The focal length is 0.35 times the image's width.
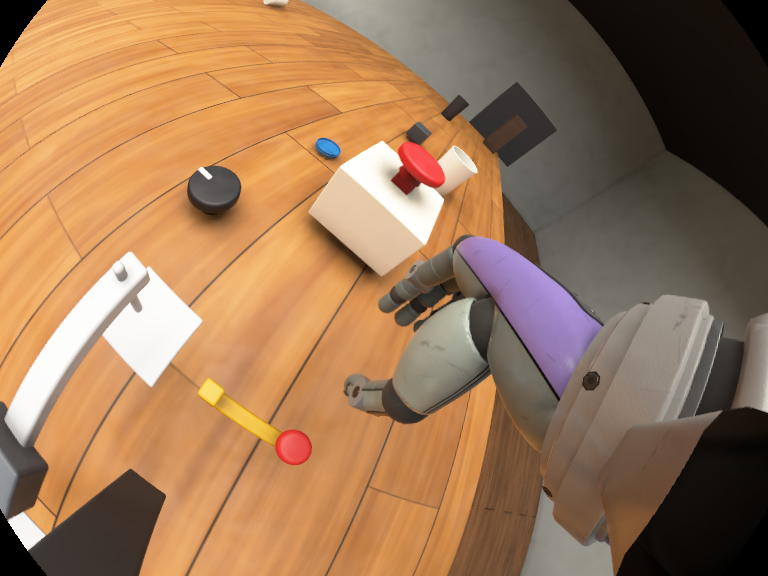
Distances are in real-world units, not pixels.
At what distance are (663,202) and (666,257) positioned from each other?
1092 mm

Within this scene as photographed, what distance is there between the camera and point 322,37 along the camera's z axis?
736 mm

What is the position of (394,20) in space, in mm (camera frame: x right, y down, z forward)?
(170, -4329, 2767)

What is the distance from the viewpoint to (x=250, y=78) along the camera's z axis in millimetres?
370

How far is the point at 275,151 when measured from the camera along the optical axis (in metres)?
0.335

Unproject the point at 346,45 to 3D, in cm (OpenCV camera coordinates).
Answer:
(-16.8, -108.7, 83.9)

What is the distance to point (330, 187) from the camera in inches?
10.44

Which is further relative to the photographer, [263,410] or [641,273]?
[641,273]

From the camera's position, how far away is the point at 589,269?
2.895 meters

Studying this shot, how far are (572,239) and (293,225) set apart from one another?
4580 mm

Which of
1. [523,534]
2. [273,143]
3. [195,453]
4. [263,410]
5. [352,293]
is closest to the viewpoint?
[195,453]

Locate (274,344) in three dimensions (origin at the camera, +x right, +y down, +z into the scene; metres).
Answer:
(-0.104, 0.054, 0.235)

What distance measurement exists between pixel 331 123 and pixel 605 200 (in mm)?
4916

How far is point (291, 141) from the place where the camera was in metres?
0.364

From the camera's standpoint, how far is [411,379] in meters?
0.090

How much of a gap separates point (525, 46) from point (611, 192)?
2.788 metres

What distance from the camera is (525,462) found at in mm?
1631

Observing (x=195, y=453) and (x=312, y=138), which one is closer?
(x=195, y=453)

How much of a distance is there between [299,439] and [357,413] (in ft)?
0.441

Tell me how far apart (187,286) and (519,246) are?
12.941ft

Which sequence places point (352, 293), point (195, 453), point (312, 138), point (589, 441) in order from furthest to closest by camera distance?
point (312, 138), point (352, 293), point (195, 453), point (589, 441)

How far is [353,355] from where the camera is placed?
0.283 meters

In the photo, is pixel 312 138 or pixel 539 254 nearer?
pixel 312 138
